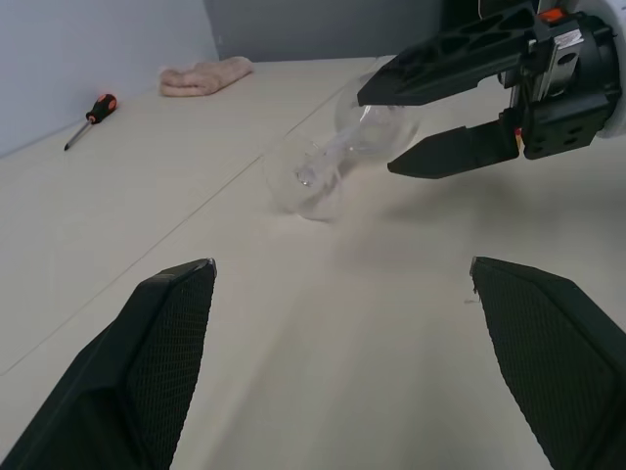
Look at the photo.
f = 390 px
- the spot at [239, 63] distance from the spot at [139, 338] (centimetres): 79.5
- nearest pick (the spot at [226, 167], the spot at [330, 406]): spot at [330, 406]
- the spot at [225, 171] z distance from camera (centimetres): 41.6
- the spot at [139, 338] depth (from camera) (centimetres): 6.3
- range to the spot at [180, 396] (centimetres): 7.5
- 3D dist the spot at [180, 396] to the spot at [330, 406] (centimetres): 12.2
